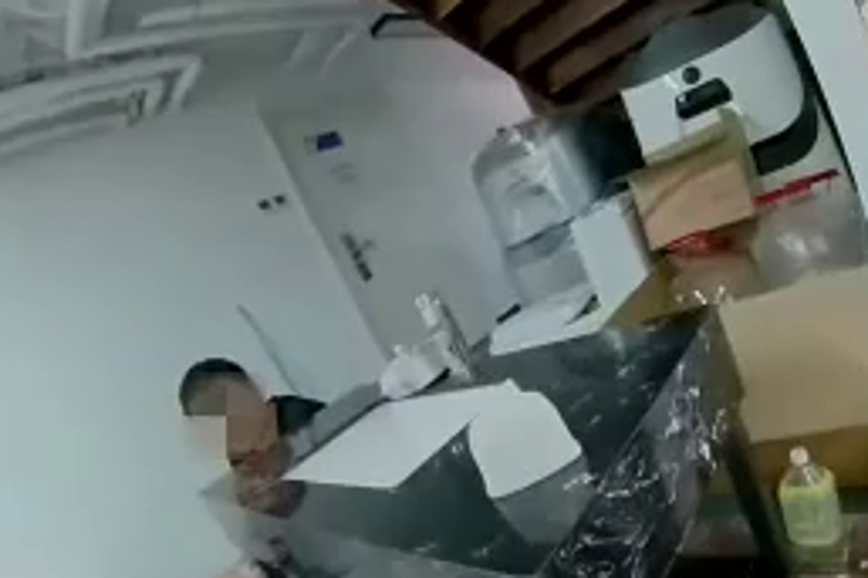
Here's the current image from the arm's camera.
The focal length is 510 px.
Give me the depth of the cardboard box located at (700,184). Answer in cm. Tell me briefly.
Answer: In camera coordinates, the cardboard box located at (700,184) has a depth of 126.6 cm.
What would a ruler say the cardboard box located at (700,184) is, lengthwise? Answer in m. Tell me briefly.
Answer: The longest visible dimension of the cardboard box located at (700,184) is 0.337 m.
